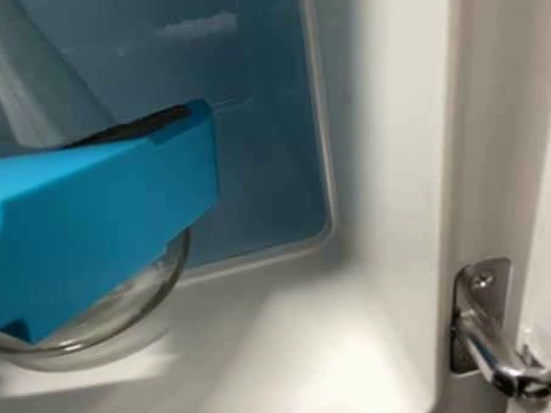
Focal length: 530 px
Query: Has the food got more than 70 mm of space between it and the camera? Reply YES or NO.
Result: not in this picture
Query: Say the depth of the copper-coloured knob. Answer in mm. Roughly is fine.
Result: no copper-coloured knob in this image
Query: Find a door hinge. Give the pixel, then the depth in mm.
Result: <488, 337>, 114 mm
